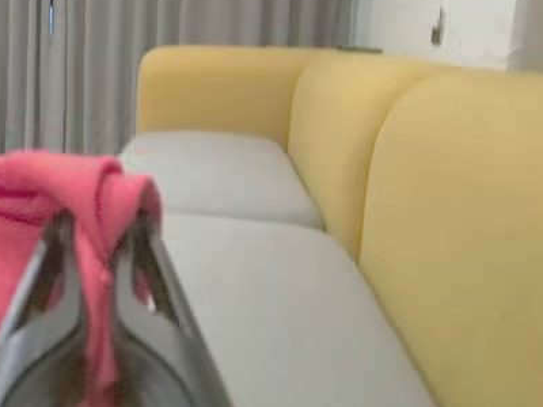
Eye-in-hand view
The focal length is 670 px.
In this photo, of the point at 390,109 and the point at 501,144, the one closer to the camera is the point at 501,144.
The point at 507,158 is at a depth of 2.6 ft.
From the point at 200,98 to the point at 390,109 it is 4.3 ft.
